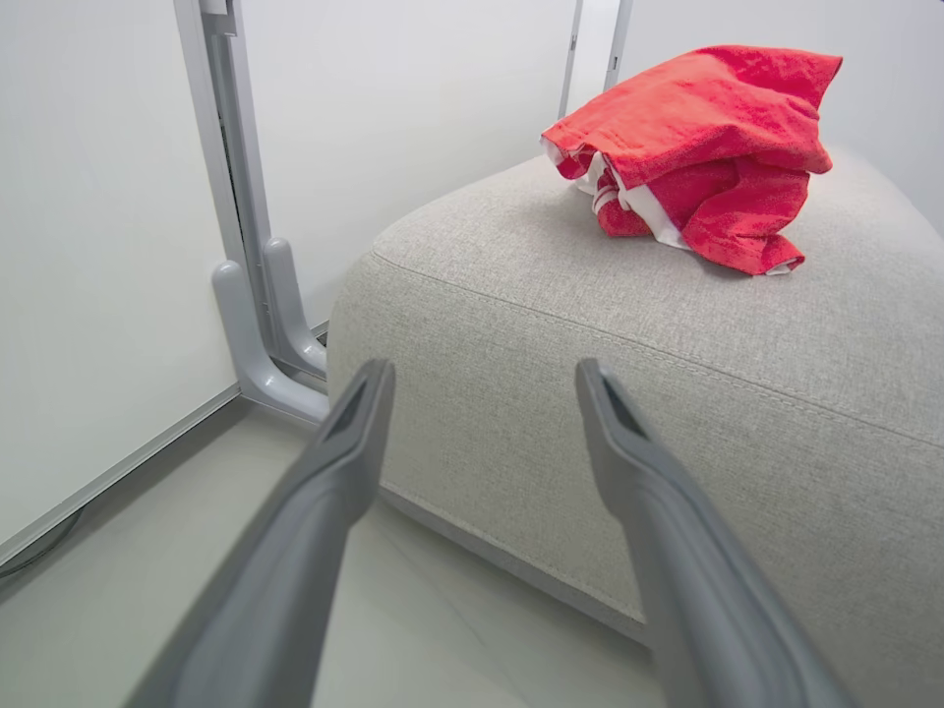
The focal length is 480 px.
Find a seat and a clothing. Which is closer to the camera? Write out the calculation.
Seat: at (758, 392), depth: about 27.8 cm
Clothing: at (709, 138), depth: about 30.9 cm
Comparison: 27.8 < 30.9
Closer to the camera: seat
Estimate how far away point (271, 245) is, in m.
0.612
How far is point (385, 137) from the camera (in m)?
0.758
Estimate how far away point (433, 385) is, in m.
0.369
